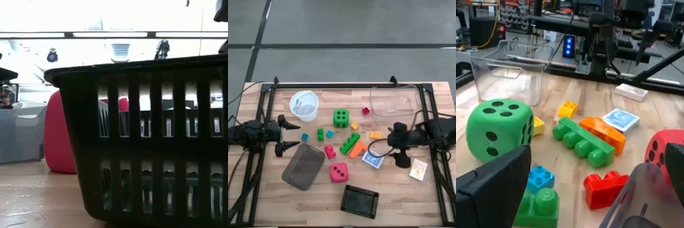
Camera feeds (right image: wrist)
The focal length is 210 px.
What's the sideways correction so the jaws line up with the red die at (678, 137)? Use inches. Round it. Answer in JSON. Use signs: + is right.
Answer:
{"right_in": 5}
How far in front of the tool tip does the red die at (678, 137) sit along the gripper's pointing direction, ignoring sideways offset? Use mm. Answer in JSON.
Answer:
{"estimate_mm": 182}
